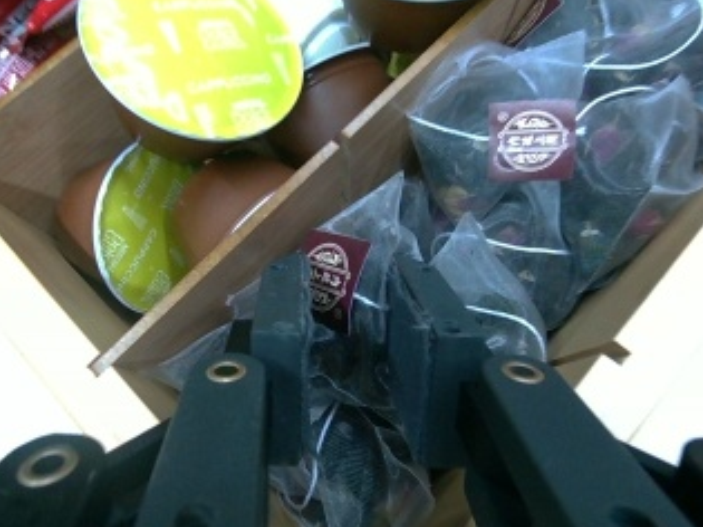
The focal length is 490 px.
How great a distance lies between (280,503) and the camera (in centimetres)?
9.5

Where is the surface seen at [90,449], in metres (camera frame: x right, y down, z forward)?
(-0.032, 0.023, 0.056)

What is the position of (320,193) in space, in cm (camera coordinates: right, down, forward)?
(-0.7, -1.6, 10.9)

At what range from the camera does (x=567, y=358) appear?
0.102m

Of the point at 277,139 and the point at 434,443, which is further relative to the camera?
the point at 277,139

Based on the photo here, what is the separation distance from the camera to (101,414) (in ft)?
0.290

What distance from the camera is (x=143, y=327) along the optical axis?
0.094m

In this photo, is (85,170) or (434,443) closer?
(434,443)

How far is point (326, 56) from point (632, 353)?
103mm

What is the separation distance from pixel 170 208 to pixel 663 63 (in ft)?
0.456

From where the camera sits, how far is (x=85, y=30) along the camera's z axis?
100 millimetres

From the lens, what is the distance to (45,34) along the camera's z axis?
0.466 feet

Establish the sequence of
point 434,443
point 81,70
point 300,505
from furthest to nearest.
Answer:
point 81,70 > point 300,505 > point 434,443

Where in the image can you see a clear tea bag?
(340, 289)

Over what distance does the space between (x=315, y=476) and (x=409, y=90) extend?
0.090 metres

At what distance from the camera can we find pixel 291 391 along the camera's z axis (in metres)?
0.072

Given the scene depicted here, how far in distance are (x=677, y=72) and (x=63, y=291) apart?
0.163m

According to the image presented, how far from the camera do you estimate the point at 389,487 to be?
0.092 m
